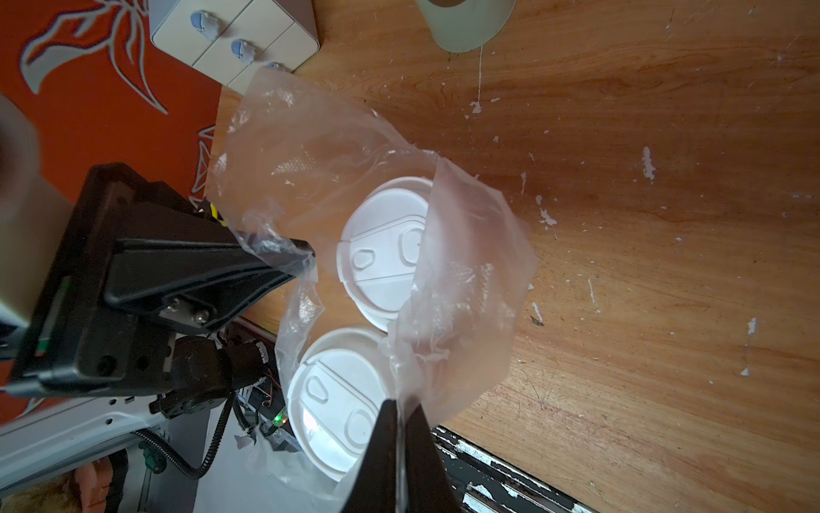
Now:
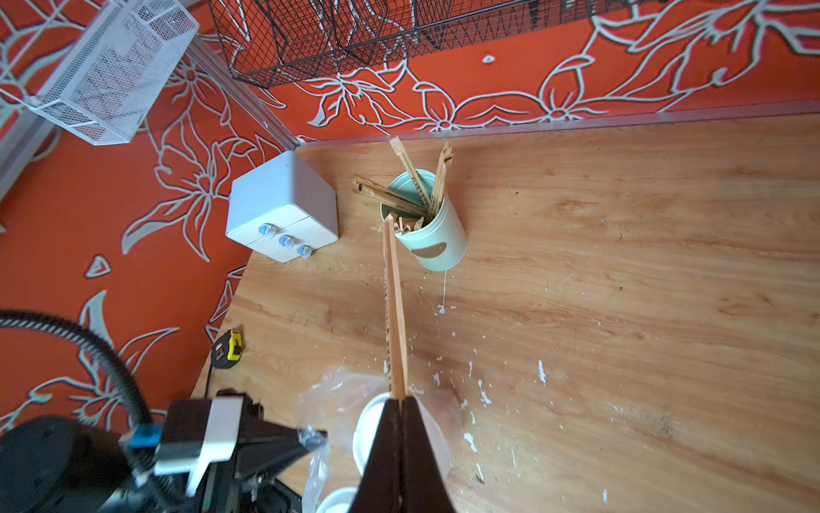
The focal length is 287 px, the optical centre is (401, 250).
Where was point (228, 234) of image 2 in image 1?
[155, 39]
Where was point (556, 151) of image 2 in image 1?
out of view
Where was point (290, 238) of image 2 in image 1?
[247, 45]
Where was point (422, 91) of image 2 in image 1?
out of view
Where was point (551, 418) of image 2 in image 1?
[661, 229]
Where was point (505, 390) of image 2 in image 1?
[580, 202]
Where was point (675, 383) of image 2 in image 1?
out of view
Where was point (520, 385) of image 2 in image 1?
[607, 191]
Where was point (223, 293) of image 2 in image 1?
[200, 158]
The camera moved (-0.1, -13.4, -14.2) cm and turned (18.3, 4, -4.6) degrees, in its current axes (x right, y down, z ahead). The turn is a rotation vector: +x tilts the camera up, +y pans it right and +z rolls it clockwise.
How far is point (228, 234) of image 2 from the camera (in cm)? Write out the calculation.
In image 1: (155, 39)
Lens distortion: small, but non-square pixels can throw off triangulation
Depth by eye ≈ 58.6 cm
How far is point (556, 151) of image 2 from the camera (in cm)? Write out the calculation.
In image 1: out of view, so can't triangulate
Depth by eye ≈ 53.8 cm
